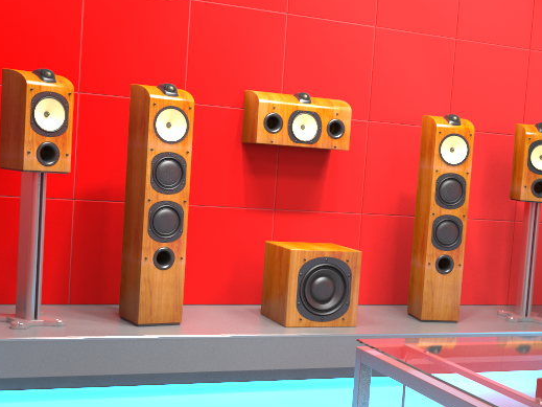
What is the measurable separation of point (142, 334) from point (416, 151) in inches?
77.4

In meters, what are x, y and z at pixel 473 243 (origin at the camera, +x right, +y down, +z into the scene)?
(1.17, 0.23, 5.25)

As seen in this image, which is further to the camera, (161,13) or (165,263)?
(161,13)

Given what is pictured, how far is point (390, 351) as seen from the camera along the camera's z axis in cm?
164

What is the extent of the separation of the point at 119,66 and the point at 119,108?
20 cm

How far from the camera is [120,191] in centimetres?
456

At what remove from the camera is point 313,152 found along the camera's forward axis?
16.0 ft

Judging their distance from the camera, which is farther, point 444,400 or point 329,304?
point 329,304

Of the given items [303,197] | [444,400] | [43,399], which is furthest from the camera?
[303,197]

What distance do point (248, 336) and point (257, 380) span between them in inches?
13.6

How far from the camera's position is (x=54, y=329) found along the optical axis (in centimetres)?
391

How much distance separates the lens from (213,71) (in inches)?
184

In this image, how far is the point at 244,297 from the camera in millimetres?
4810

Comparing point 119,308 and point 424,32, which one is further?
point 424,32

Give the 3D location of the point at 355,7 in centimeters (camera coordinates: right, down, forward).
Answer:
(45, -103, 490)

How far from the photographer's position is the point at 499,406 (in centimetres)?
129

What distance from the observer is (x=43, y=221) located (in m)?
3.96

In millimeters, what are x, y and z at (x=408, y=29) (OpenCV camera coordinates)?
(748, -940, 5018)

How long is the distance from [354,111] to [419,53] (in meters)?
0.50

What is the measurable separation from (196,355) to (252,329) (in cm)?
34

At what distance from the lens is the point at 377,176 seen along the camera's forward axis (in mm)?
5016

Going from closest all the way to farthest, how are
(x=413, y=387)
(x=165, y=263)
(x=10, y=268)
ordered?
(x=413, y=387) → (x=165, y=263) → (x=10, y=268)

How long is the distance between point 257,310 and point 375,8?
1.71 meters
